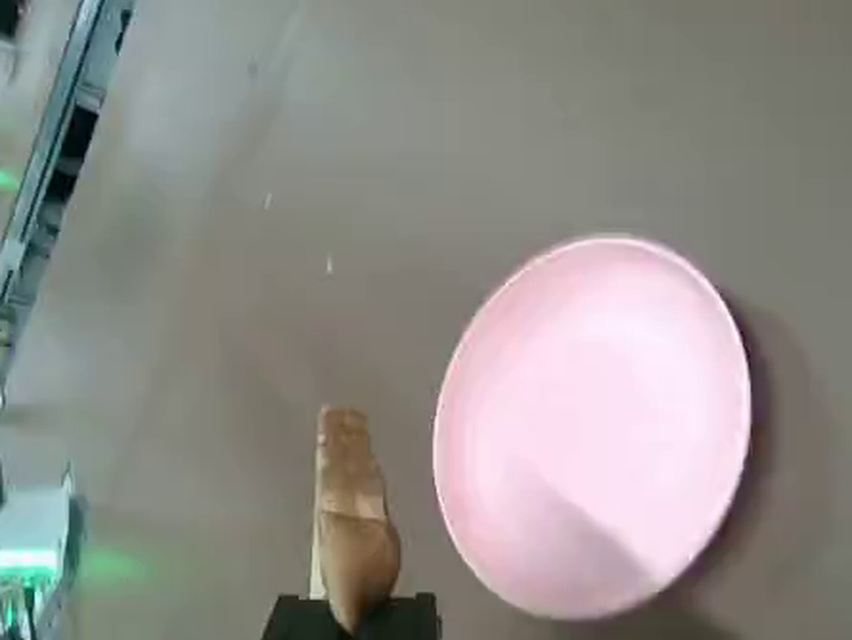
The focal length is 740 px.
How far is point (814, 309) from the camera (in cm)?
32.7
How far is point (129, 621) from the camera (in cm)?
84.8
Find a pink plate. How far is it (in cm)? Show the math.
Location: (592, 432)
Edge pixels: (592, 238), (592, 617)
Size in pixels = 617 − 238 = 379 px
Actual size ≈ 19.6 cm
Distance = focal length × actual size / size in pixels = 740 × 19.6 / 379 = 38.3 cm
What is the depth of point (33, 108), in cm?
225.1
